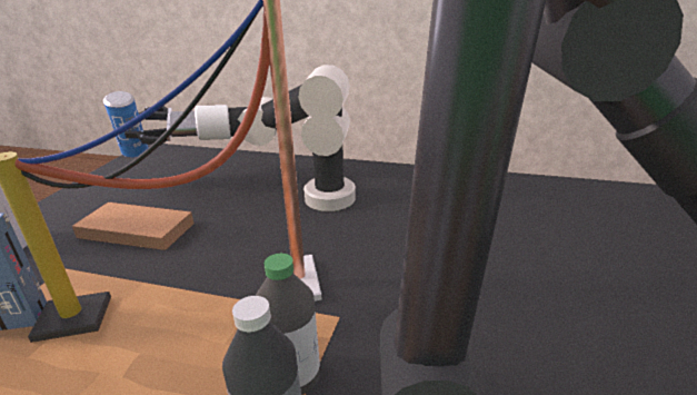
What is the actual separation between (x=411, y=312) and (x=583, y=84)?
0.19 meters

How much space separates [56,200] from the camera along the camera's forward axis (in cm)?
99.7

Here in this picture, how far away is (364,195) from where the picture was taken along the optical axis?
983 millimetres

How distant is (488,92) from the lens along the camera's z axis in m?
0.22

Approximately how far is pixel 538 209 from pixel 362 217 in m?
0.37

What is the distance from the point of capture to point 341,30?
2.71m

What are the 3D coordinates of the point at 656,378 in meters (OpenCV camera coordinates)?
(0.390, 0.230, 0.532)

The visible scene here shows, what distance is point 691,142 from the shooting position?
0.28m

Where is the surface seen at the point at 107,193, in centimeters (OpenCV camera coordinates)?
(-53.1, -0.9, 102.3)

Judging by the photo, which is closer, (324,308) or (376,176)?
(324,308)

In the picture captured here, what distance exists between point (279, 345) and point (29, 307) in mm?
453

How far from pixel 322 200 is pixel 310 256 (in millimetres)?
176

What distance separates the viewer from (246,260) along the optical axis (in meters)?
0.78

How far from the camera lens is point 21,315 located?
25.57 inches

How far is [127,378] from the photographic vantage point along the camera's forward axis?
1.877ft
